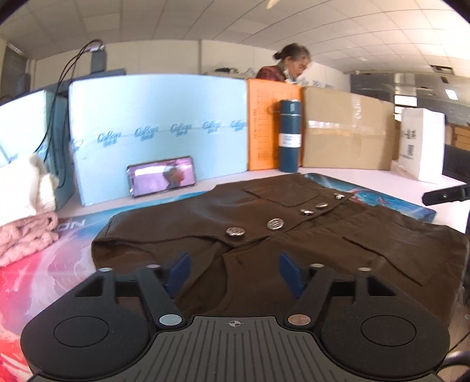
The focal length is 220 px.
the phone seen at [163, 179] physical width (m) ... 0.07
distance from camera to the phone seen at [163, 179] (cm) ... 49
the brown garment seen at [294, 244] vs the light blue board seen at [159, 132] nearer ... brown garment
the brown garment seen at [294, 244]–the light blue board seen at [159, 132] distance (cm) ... 40
